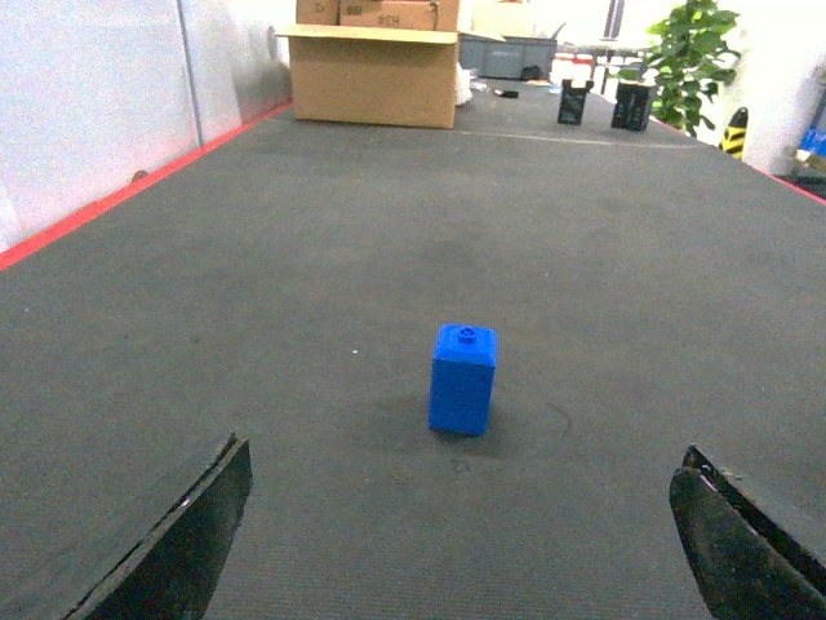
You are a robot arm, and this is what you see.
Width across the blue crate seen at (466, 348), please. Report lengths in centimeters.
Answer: approximately 4.4 cm
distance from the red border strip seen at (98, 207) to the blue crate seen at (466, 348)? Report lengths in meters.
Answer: approximately 0.724 m
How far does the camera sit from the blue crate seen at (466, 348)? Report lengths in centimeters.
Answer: approximately 37.5 cm
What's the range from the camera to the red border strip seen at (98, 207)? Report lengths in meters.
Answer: approximately 0.810 m
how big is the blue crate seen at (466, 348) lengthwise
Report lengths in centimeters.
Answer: approximately 8.2 cm
